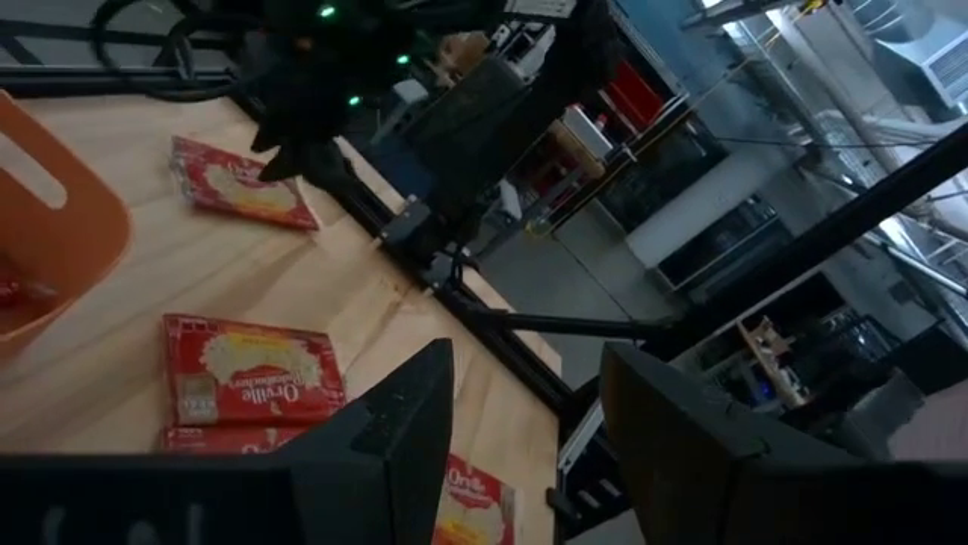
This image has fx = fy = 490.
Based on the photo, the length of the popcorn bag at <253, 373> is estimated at 16 centimetres.
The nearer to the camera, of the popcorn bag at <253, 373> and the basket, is the basket.
